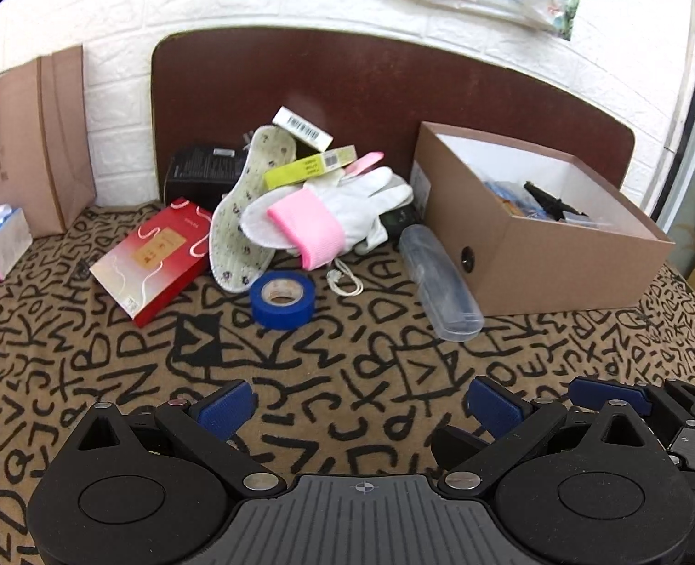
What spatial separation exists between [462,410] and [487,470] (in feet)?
0.63

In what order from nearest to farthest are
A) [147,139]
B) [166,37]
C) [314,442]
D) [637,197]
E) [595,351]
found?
[314,442] → [595,351] → [166,37] → [147,139] → [637,197]

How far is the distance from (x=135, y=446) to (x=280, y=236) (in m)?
0.25

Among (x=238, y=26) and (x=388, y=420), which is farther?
(x=238, y=26)

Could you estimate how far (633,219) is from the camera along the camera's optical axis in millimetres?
362

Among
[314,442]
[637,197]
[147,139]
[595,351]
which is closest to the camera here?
[314,442]

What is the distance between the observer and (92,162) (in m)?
0.41

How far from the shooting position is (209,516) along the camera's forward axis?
46 mm

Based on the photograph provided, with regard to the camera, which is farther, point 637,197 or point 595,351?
point 637,197

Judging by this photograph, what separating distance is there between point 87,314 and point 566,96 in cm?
72.1

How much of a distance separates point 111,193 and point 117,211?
0.07 m

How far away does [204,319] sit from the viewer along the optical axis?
0.28 meters

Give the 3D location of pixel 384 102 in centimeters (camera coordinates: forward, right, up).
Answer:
(42.8, 4.8, 24.9)

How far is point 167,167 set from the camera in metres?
0.43

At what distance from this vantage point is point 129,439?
6.6 cm

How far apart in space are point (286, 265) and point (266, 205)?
69 mm

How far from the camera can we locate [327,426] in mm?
214

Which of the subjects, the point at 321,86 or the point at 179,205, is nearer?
the point at 179,205

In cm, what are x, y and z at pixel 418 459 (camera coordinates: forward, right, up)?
(20.1, 4.6, -11.5)

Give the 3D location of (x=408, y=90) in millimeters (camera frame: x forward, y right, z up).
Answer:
(419, 82, 268)

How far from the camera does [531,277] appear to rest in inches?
11.59

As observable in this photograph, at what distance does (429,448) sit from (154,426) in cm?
18.3

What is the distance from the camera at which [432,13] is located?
368mm
